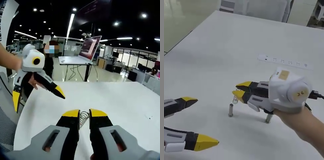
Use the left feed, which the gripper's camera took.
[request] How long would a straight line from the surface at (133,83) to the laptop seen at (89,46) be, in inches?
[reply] I'd say 27.8 inches.
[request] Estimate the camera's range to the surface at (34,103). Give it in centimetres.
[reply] Its depth is about 26.1 centimetres.
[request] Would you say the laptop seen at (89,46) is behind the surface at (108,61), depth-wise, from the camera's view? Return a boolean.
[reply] False
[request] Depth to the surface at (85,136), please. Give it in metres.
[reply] It's about 0.167 metres away.
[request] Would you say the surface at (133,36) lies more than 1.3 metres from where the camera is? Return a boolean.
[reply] True
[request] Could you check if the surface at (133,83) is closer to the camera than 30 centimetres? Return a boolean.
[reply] False
